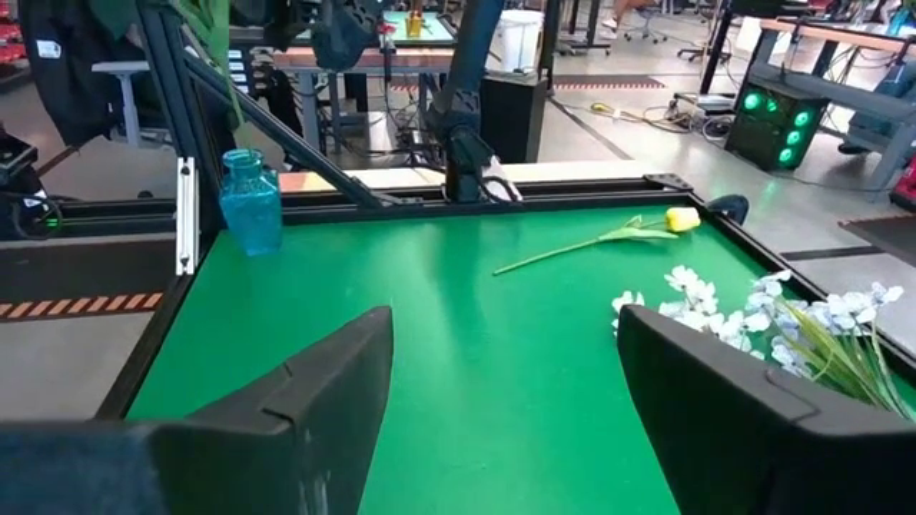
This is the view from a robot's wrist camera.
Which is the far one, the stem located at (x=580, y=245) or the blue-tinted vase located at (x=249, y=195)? The stem
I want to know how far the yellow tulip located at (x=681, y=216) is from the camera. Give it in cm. Approximately 65.9 cm
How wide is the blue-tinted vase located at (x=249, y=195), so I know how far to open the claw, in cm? Approximately 6.5 cm
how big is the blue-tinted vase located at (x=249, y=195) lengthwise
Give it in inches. Approximately 5.2 in
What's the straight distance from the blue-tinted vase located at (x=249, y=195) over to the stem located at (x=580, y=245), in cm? Approximately 42.8 cm
